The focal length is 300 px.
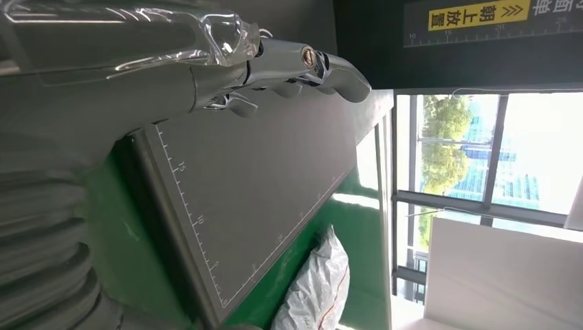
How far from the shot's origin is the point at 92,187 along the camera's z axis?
0.196 m

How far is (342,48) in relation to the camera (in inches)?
14.74
